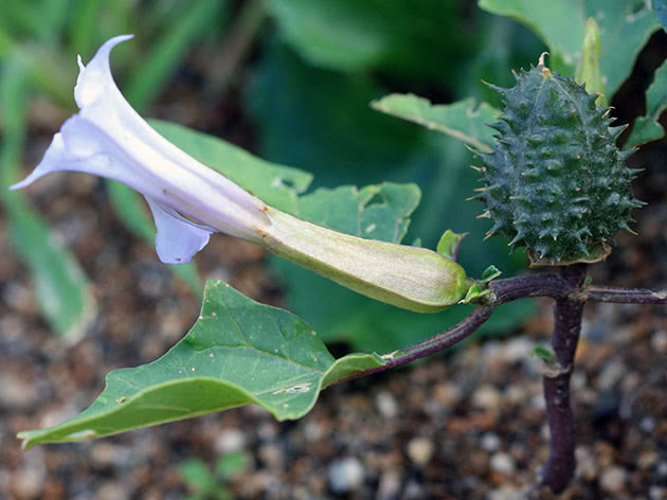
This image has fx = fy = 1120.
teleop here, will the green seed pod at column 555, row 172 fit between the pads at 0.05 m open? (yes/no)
Yes.
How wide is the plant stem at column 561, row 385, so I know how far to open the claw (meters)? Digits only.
0.005
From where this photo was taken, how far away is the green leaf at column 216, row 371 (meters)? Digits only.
0.218
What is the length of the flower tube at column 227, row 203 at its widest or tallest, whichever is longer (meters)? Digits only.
0.080
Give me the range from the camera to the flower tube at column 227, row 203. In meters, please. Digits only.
0.217
